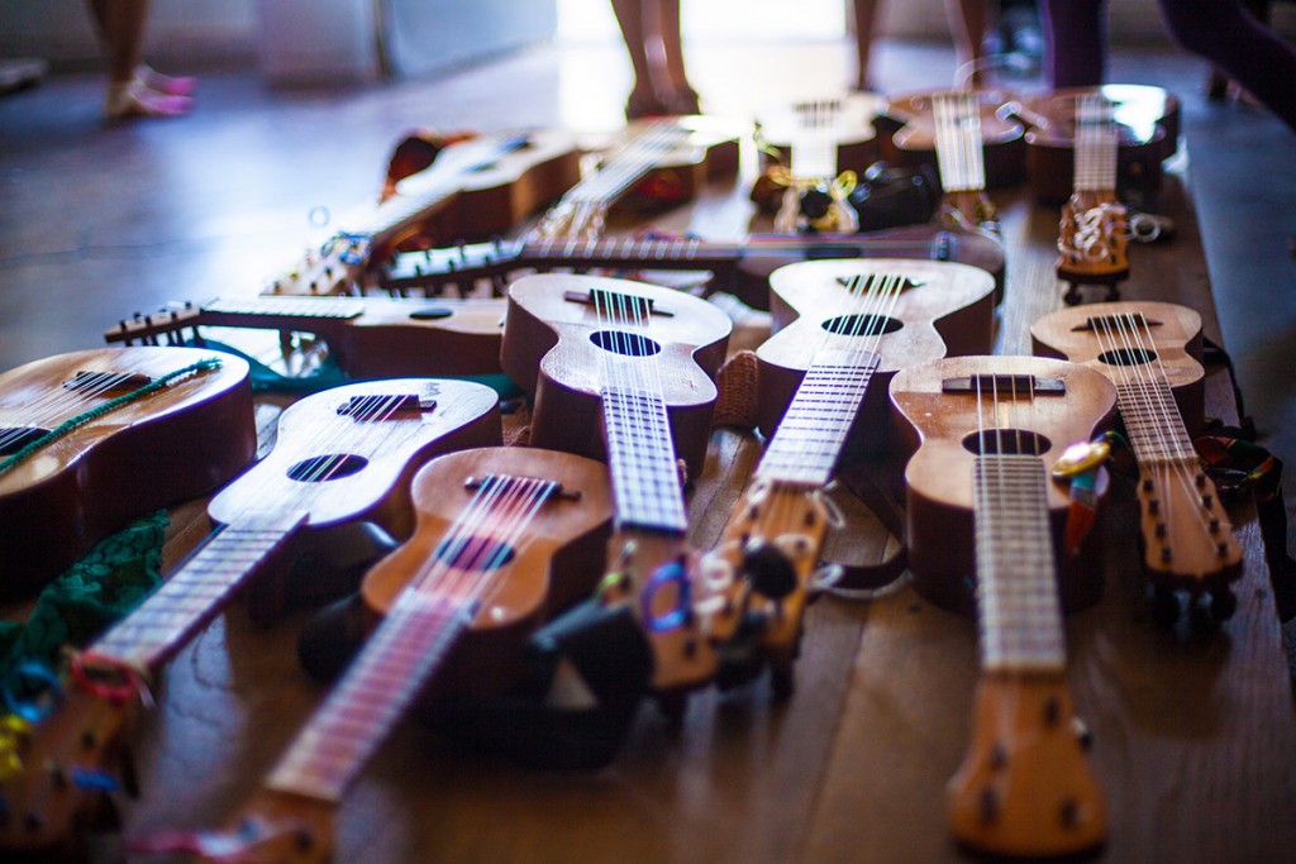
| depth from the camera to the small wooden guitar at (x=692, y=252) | 2.25 metres |
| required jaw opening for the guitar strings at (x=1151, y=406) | 0.05 metres |
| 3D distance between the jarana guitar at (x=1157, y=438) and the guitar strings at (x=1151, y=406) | 0.07 metres |
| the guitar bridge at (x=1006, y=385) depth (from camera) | 1.69 metres |
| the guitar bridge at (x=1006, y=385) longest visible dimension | 0.11 metres |
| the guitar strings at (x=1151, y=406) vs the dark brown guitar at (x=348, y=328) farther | the dark brown guitar |
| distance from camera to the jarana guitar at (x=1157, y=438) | 1.65 metres |
